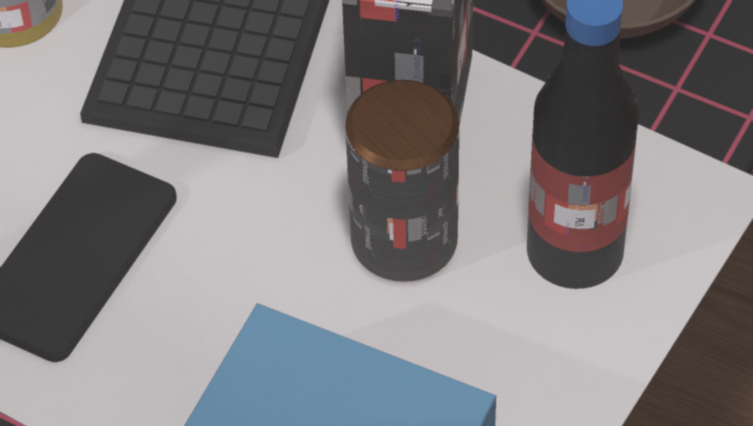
3D distance between the phone at <78, 254> and the can at <403, 179> = 0.2 m
distance from camera to the can at <403, 179> = 1.4 m
the bottle at <582, 153> ↔ the spot at <124, 123> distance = 0.3 m
the spot at <73, 248> depth value = 1.5 m
camera range to the bottle at <582, 153> = 1.4 m
range the spot at <166, 40> to the spot at <678, 280> = 0.4 m
distance from camera to the spot at <124, 123> = 1.6 m
